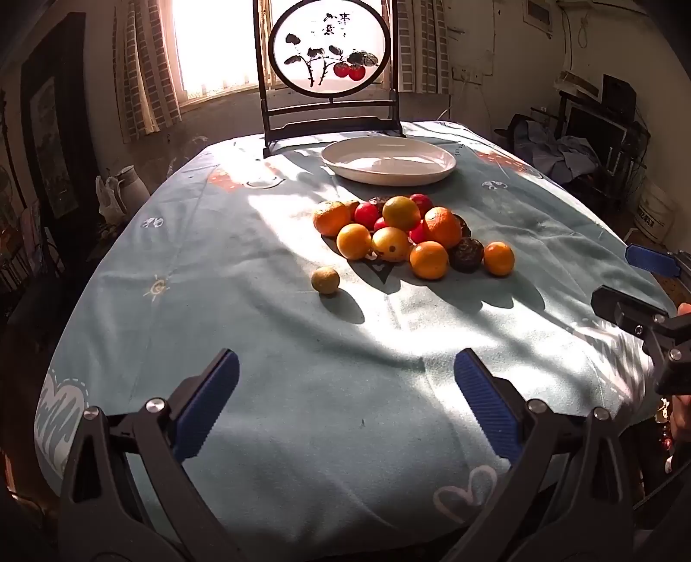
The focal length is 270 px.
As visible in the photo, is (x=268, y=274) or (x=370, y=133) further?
(x=370, y=133)

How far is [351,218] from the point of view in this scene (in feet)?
1.079

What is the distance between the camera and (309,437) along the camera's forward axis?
146mm

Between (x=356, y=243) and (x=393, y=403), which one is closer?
(x=393, y=403)

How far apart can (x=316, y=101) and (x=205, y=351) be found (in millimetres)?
1240

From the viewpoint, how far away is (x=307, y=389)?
0.581 ft

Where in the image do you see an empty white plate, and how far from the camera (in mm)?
[389,161], 495 mm

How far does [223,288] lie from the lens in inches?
10.18

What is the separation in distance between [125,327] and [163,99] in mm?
1210

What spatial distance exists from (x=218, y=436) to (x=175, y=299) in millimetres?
166

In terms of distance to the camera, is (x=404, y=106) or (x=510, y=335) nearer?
(x=510, y=335)

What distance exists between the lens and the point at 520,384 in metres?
0.154

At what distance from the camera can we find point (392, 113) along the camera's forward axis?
0.617m

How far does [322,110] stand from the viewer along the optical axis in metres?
1.085

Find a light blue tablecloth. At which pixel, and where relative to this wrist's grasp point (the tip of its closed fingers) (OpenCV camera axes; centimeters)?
(259,242), offset (-10.6, -7.4, 18.4)

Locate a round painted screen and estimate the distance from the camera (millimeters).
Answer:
(331, 48), 474 millimeters

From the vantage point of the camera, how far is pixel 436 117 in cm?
113.9

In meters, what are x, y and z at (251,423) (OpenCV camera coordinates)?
(-0.065, 0.103, 0.154)

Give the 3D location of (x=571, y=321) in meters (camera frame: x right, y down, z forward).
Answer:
(0.228, 0.048, 0.193)

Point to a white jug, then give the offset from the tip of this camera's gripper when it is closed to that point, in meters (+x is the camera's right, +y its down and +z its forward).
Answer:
(130, 182), offset (-0.857, -0.401, 0.618)

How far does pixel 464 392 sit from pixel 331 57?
711 mm
